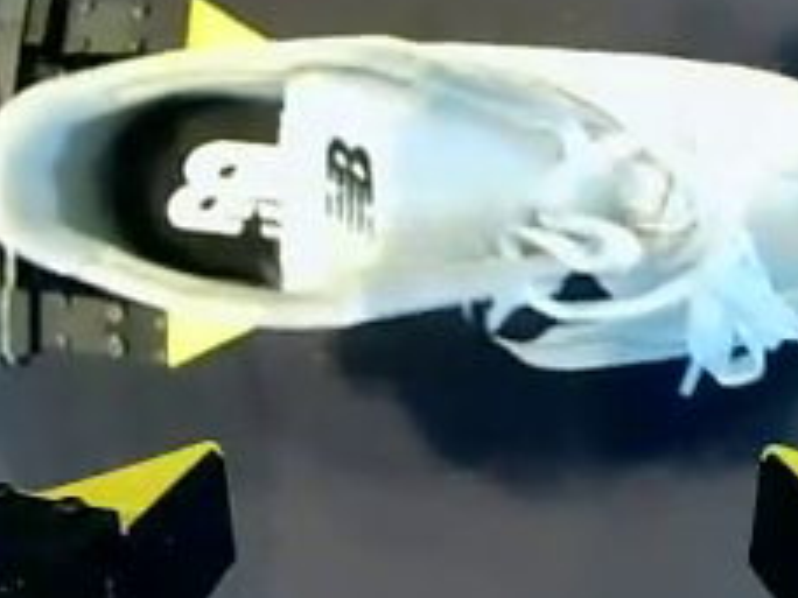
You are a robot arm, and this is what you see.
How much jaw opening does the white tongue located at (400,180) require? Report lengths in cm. Probably around 4.2 cm.
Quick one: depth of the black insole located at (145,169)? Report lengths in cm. Approximately 22.3 cm.
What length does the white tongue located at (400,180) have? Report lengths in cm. About 6.4 cm, I think.
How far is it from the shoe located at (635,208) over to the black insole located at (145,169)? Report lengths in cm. roughly 15.6 cm
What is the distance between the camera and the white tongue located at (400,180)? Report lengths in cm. Depth: 17.3 cm.
